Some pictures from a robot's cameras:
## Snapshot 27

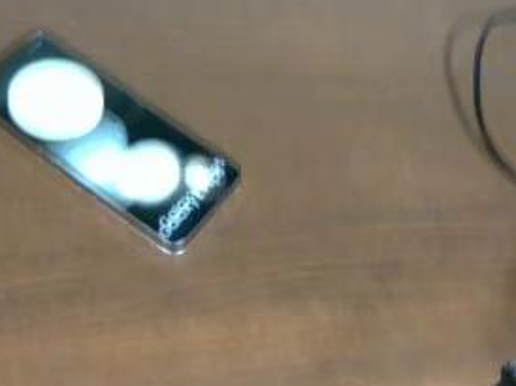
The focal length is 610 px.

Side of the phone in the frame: left.
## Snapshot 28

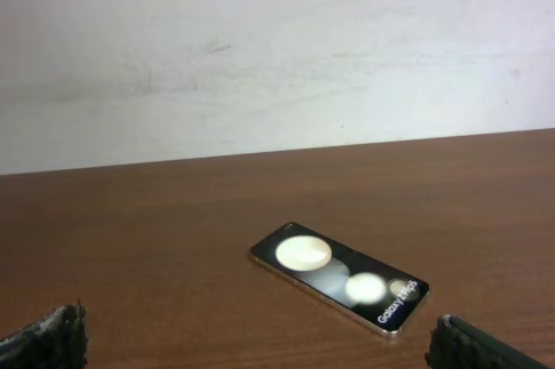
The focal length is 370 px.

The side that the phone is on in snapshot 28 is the right.
